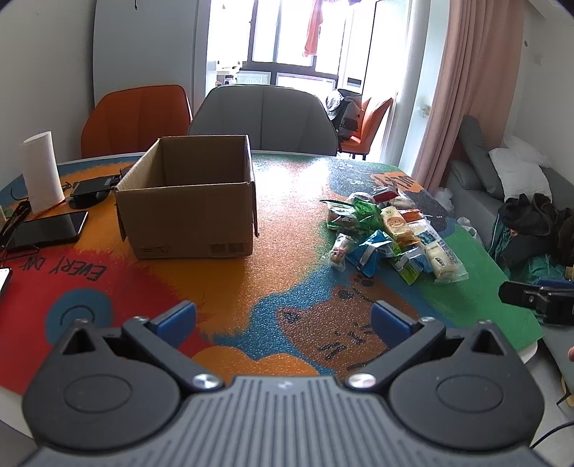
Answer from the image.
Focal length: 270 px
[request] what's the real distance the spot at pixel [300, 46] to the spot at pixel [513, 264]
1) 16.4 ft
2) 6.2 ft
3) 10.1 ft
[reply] 3
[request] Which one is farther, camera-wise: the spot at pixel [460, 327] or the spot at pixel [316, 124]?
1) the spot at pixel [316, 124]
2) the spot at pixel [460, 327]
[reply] 1
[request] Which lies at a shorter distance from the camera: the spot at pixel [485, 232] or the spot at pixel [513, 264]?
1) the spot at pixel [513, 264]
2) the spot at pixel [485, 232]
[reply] 1
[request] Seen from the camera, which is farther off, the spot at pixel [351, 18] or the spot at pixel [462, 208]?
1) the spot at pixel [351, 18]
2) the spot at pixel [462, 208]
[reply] 1
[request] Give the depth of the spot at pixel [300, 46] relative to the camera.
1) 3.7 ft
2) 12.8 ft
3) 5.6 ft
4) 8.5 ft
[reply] 4
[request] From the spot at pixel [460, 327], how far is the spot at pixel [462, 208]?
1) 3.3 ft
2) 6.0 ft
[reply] 2
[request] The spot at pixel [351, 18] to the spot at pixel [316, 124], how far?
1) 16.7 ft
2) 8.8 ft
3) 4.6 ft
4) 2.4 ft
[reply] 2
